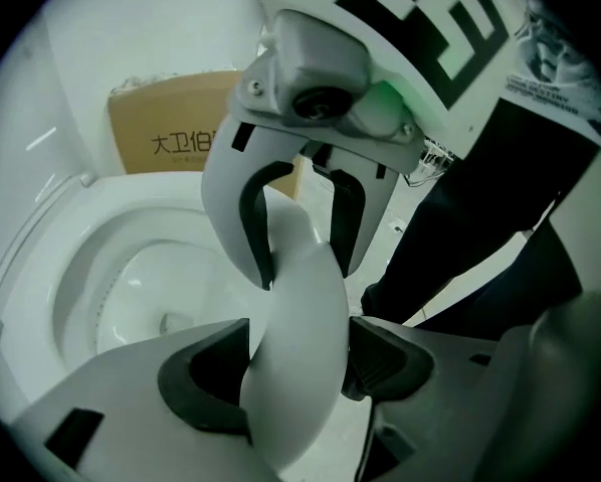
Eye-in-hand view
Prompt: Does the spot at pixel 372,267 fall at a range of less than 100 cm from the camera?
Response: yes

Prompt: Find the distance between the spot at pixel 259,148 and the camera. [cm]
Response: 7.3 cm, roughly.

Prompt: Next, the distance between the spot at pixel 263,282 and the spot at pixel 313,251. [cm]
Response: About 5.0 cm apart.

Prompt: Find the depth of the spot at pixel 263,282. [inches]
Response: 4.5 in, roughly.

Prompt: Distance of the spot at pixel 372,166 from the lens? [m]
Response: Estimated at 0.087 m.

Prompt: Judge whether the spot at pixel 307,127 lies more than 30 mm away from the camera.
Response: yes

